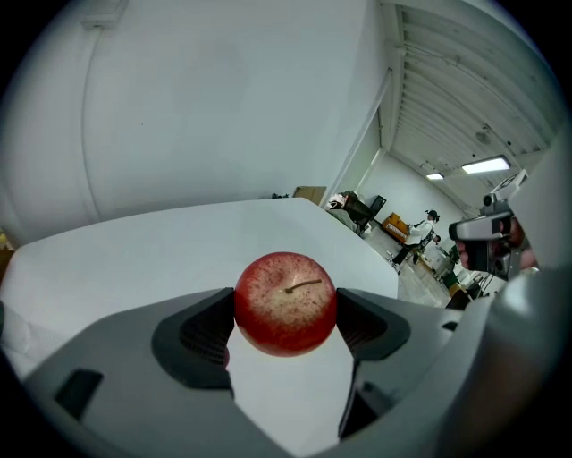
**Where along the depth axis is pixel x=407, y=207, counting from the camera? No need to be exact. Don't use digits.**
three hundred ninety centimetres

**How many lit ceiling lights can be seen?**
There are two lit ceiling lights.

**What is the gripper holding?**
A red apple

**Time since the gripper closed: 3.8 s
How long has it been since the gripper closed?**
3.8 seconds

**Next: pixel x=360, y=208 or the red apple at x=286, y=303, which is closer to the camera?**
the red apple at x=286, y=303

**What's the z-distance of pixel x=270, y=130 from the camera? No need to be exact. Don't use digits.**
forty-nine centimetres

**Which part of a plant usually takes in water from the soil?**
The roots

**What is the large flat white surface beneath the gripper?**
A white tabletop

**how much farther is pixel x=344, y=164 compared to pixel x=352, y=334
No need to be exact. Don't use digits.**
one hundred thirty-six centimetres

